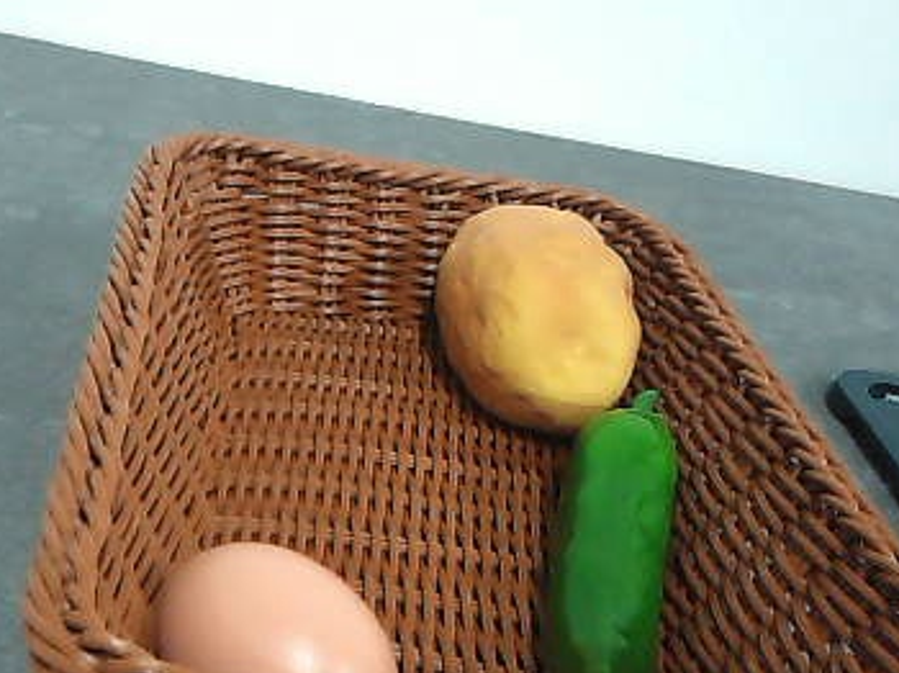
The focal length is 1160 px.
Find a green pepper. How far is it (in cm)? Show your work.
Pixel: (612, 538)
Endpoints: (553, 555), (663, 567)
Apparent size = sqrt((663 - 553)^2 + (567 - 555)^2) = 111 px
Actual size ≈ 2.7 cm
Distance = focal length * actual size / apparent size = 1160 * 2.7 / 111 = 28.2 cm
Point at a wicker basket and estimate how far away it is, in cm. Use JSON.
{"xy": [268, 396], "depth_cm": 38.9}
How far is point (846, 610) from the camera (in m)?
0.27
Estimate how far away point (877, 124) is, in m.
0.71
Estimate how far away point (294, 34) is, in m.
0.69
